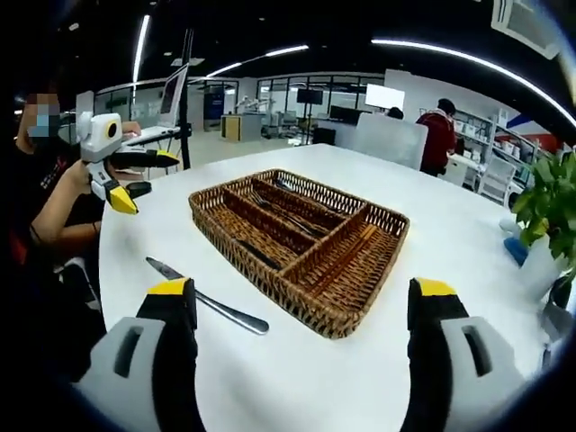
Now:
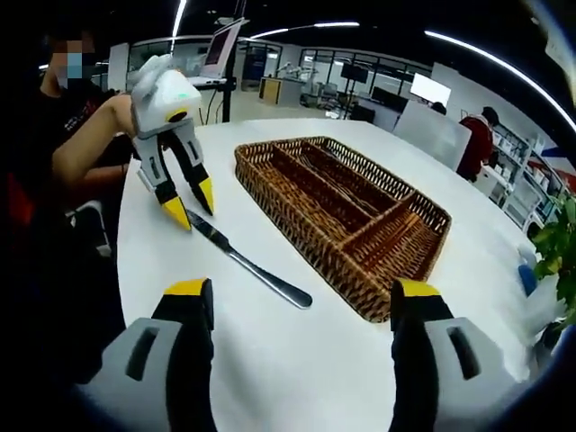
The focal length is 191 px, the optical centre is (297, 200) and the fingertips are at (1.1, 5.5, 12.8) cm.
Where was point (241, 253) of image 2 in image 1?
[200, 291]
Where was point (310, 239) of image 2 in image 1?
[257, 271]
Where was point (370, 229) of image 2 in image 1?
[315, 251]
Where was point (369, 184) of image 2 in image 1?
[318, 207]
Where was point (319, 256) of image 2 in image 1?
[268, 285]
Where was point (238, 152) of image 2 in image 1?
[192, 200]
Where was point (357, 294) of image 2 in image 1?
[308, 315]
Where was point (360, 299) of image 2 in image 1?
[313, 318]
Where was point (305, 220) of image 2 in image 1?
[248, 255]
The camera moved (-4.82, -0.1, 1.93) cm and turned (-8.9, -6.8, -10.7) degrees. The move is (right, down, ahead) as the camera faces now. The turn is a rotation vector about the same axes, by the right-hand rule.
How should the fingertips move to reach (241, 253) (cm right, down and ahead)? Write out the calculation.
Match in image 1: (200, 291)
Lens distortion: too large to triangulate
Estimated depth ≈ 21.5 cm
Right of the camera ≈ -6.7 cm
Down from the camera ≈ 6.3 cm
Offset = (right, down, depth) - fingertips = (-6.7, 6.3, 21.5) - (1.1, 5.5, 12.8) = (-7.8, 0.8, 8.7) cm
If I closed now, would that point be between the fingertips? no
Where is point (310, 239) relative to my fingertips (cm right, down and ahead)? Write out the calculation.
Match in image 1: (257, 271)
Lens distortion: too large to triangulate
Estimated depth ≈ 20.6 cm
Right of the camera = (x - centre x) * depth / focal length = (310 - 297) * 20.6 / 191 = 1.4 cm
Down from the camera = (y - centre y) * depth / focal length = (239 - 200) * 20.6 / 191 = 4.2 cm
Offset = (right, down, depth) - fingertips = (1.4, 4.2, 20.6) - (1.1, 5.5, 12.8) = (0.3, -1.3, 7.8) cm
If I closed now, would that point be between the fingertips? no
